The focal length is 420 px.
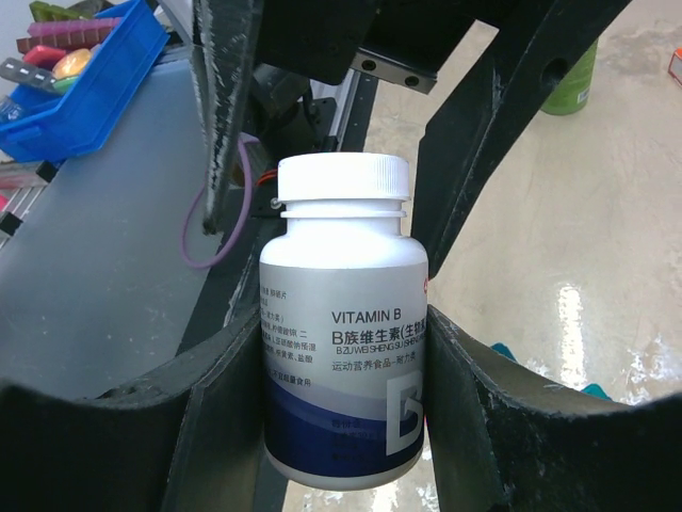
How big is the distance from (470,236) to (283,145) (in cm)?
23.5

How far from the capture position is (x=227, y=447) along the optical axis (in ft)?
0.30

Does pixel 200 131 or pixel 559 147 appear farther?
pixel 200 131

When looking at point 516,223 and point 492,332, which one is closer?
point 492,332

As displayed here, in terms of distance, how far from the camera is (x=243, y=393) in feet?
0.34

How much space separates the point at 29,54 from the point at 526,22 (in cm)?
91.4

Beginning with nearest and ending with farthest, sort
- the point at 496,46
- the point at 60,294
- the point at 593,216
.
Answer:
1. the point at 496,46
2. the point at 593,216
3. the point at 60,294

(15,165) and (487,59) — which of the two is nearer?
(487,59)

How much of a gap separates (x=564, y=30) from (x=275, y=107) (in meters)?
0.34

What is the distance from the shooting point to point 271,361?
116 millimetres

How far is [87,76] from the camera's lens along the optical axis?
0.66 metres

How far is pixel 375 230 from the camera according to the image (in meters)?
0.11

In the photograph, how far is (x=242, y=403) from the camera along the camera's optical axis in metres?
0.10

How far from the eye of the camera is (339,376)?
105 millimetres

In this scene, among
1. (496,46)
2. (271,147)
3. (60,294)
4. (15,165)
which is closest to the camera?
(496,46)

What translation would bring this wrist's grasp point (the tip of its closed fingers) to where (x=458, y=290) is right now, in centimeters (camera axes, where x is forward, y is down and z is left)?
(22.3, 0.7, -9.8)

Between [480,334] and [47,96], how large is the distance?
823 millimetres

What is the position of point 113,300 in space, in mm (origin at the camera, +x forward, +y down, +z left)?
(491, 45, 278)

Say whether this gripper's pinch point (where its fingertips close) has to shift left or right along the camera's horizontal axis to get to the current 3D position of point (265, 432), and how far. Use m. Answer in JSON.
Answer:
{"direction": "left", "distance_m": 0.023}

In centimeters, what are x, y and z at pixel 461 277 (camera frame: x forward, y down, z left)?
(37.8, 1.4, -10.1)

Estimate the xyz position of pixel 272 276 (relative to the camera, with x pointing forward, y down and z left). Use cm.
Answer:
(11.2, 0.4, 2.1)

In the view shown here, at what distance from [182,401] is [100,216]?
2.043ft

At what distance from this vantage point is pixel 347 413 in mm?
106

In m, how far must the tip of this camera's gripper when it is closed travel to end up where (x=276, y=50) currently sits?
0.10

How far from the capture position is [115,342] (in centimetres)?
45.4

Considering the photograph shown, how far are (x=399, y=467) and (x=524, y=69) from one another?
0.12 metres

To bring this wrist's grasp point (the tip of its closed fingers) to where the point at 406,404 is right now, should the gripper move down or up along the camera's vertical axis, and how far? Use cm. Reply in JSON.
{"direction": "down", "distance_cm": 2.0}
